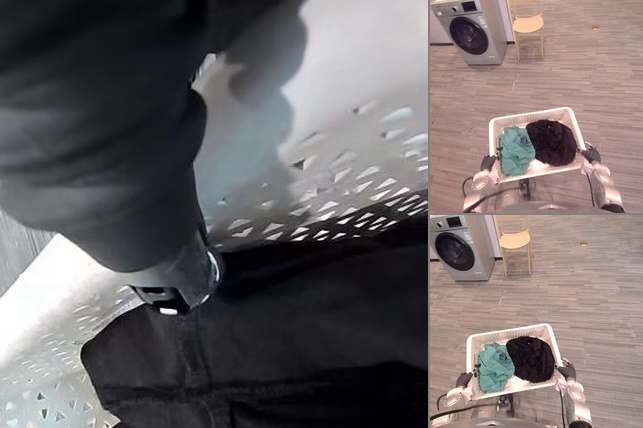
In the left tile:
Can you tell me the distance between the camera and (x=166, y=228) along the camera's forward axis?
67mm

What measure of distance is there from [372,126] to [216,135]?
3.7 cm

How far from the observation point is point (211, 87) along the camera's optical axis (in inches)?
2.81

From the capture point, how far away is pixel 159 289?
0.09m

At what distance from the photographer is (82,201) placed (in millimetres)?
54

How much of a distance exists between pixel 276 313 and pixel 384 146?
0.06 meters

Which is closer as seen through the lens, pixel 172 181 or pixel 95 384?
pixel 172 181

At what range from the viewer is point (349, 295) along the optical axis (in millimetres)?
118

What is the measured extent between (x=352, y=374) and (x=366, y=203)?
2.25 inches

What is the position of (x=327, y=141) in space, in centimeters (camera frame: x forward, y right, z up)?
(8.8, 2.7, 1.7)

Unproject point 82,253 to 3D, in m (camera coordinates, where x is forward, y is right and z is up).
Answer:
(0.107, -0.041, -0.012)

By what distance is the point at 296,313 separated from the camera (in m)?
0.12

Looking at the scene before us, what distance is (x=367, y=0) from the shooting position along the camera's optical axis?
60mm

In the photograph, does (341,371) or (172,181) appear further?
(341,371)

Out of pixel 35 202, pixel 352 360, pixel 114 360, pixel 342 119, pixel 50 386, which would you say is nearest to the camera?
pixel 35 202

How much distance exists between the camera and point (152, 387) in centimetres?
13.9

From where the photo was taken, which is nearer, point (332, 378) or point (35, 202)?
point (35, 202)

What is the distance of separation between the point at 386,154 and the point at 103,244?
0.255 feet

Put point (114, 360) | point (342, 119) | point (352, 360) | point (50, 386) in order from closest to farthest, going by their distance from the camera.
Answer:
point (342, 119)
point (352, 360)
point (114, 360)
point (50, 386)

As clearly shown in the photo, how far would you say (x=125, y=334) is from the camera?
0.486 ft

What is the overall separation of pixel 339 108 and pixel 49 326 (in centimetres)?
13.0

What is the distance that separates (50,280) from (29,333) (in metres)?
0.04

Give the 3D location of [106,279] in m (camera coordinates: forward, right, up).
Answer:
(0.112, -0.035, -0.021)
